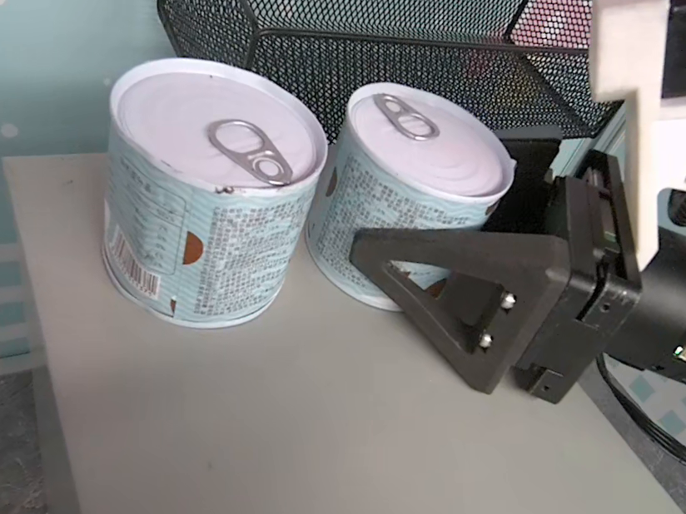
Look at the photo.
Input: distance camera pixel (419,298)
Output: About 0.236 m.
Input: the camera and pixel (113,372) more than 0.078 m apart?
Output: Yes
Input: Pixel (107,376) is how far from pixel (38,31)?
Output: I'd say 0.324 m.
Input: Please tell me the depth of pixel (38,31) as seen from the camera.
Output: 0.406 m.
Input: When you look at this photo, can you tell me which of the two, pixel (383,393) or pixel (11,494), is positioned farther away from the camera that took it?
Output: My answer is pixel (11,494).
Input: Tell me how far it is between pixel (11,494) and pixel (419,298).
Output: It's about 0.432 m.
